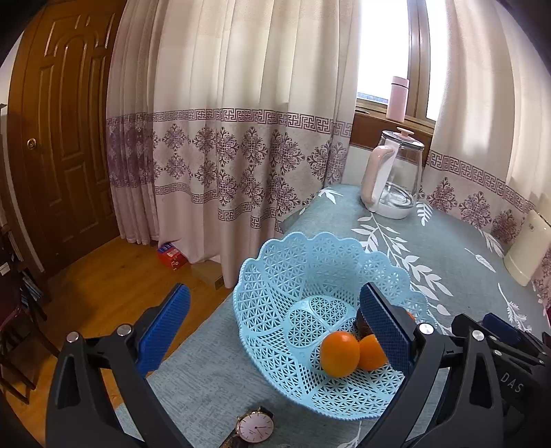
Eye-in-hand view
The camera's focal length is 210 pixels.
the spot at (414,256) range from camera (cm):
33
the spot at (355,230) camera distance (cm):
38
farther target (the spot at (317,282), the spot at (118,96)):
spot at (118,96)
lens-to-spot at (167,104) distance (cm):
83
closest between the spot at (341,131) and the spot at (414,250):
spot at (414,250)
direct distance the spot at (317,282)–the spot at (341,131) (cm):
54
